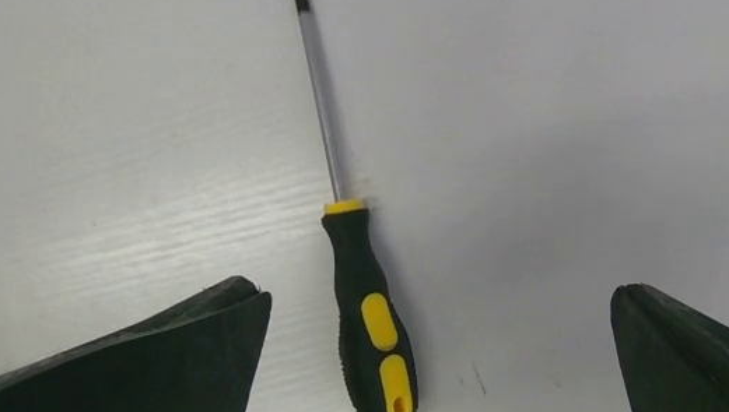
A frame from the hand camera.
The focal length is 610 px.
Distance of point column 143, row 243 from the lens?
28.2 centimeters

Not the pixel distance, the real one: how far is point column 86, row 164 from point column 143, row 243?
4.3 centimeters

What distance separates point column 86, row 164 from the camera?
28.4 centimeters

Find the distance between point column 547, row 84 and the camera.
27.5 centimeters

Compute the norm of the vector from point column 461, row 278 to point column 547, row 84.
9.9 centimeters

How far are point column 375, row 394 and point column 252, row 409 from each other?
6.5 centimeters

